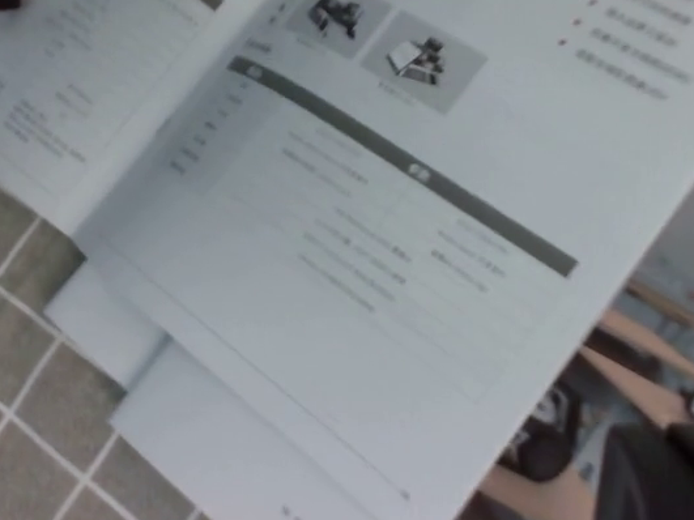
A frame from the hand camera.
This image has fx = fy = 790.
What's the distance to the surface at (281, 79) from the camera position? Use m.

Depth: 0.344 meters.

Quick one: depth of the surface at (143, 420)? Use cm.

Approximately 32.0 centimeters.

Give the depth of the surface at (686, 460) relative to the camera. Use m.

The camera is 0.102 meters from the surface at (686, 460).

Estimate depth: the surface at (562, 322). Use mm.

I'd estimate 293 millimeters.

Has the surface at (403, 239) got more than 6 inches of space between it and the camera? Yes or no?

yes

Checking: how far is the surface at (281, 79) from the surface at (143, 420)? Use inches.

Roughly 6.1 inches in a straight line.

